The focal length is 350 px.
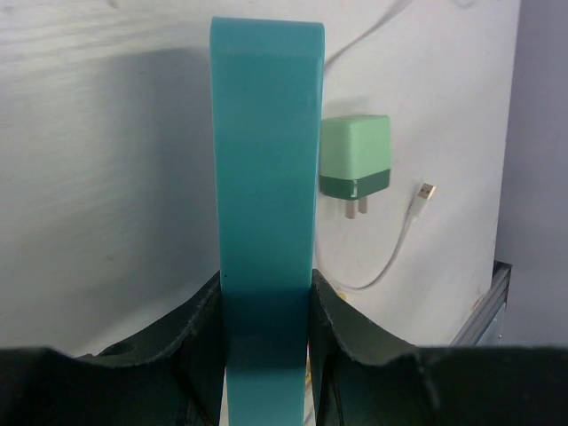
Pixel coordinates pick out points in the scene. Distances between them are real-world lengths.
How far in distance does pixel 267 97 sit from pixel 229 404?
0.115 m

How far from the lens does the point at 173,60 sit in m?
0.135

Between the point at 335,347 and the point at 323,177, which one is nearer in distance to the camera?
the point at 335,347

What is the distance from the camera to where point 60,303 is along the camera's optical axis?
0.128 meters

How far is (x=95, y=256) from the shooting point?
0.132m

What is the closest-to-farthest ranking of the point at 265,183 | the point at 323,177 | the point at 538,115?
the point at 265,183
the point at 323,177
the point at 538,115

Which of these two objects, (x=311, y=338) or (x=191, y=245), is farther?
(x=191, y=245)

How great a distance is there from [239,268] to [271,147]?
0.041m

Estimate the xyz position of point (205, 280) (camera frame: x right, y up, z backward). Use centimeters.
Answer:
(-4.1, -3.1, -17.0)

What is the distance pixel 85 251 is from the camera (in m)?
0.130

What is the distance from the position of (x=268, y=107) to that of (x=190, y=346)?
6.4cm

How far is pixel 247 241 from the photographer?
109 mm

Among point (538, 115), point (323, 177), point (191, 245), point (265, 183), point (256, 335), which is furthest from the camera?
point (538, 115)

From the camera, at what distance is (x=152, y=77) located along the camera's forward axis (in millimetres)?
131

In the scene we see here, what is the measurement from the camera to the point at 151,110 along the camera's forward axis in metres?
0.134

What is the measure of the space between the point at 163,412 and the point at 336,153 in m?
0.157

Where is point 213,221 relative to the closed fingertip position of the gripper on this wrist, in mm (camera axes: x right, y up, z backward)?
(-28, 22, -17)

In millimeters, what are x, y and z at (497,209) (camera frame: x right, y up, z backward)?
(282, 9, -465)

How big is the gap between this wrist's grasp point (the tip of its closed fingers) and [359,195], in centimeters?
7.5

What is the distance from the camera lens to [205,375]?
0.090m

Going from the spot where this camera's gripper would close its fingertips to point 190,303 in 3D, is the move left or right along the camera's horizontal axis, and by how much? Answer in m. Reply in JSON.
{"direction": "left", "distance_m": 0.022}

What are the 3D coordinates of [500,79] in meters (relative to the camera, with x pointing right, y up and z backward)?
(0.226, 0.147, -0.368)

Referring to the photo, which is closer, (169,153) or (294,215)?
(294,215)

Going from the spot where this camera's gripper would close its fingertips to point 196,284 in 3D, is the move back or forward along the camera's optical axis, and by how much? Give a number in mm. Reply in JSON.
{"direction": "forward", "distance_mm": 18}

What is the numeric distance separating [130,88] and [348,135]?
108 mm

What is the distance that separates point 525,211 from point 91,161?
571 millimetres

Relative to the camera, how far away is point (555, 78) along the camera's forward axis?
0.414 meters
